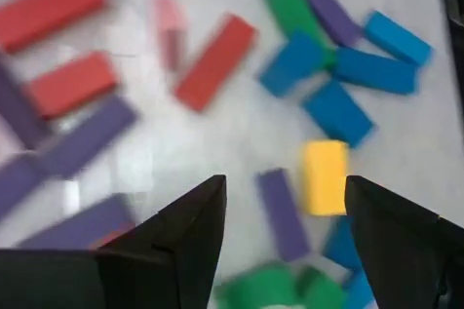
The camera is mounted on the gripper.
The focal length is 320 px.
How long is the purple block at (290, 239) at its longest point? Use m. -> around 0.074 m
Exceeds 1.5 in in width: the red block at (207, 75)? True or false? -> False.
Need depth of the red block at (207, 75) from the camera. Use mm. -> The depth is 264 mm.
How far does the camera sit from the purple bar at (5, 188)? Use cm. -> Depth: 21.8 cm.
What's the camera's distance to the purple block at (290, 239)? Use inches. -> Close to 10.2 in.
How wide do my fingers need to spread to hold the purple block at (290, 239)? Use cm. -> It's about 2.6 cm across.
